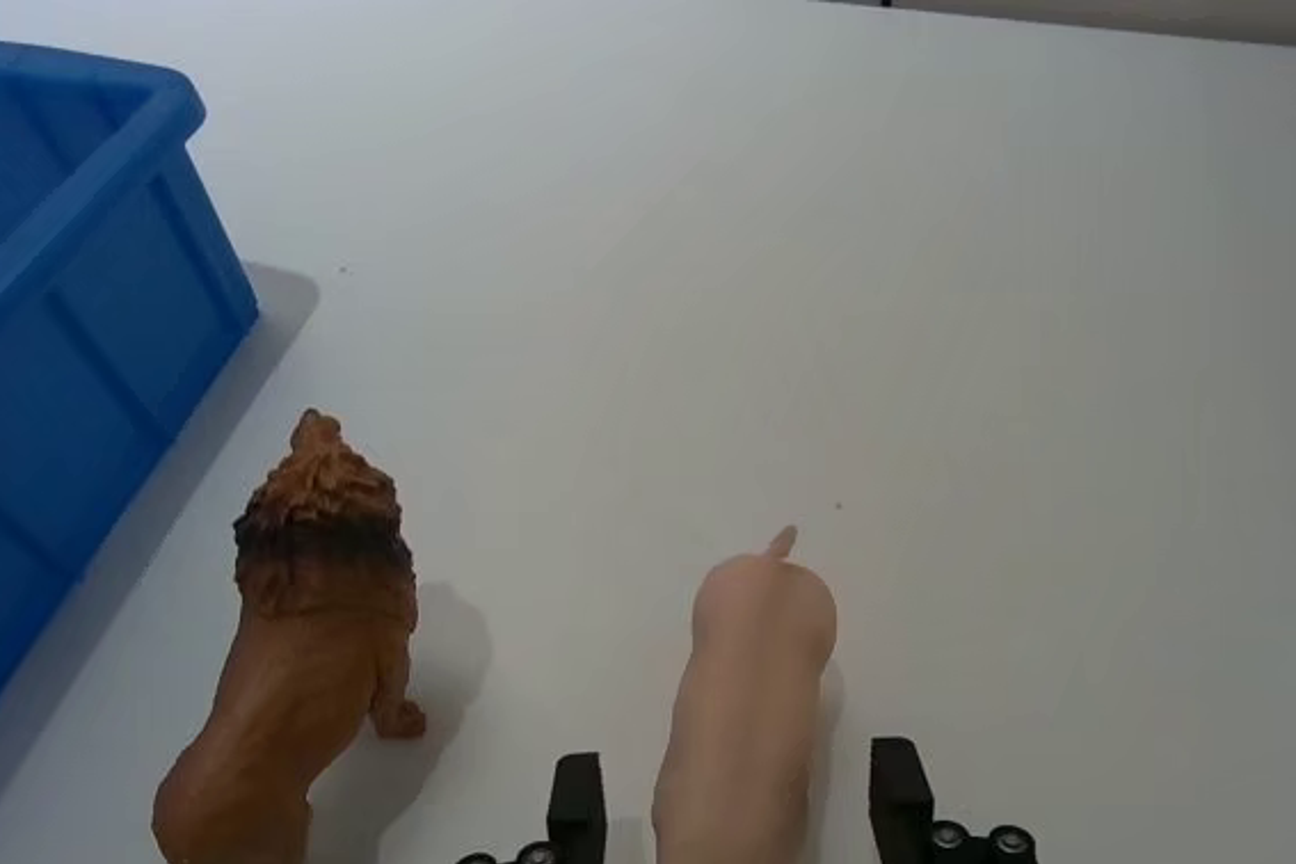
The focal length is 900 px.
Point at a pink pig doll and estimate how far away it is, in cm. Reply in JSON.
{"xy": [744, 712], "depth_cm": 17.0}
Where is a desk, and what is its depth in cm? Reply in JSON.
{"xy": [1128, 344], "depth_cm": 29.0}
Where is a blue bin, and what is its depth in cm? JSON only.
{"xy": [76, 300], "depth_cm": 21.0}
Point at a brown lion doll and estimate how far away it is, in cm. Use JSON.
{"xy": [307, 664], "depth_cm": 16.2}
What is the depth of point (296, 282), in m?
0.296
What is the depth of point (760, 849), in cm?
16.4
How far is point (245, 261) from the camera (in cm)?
30.0
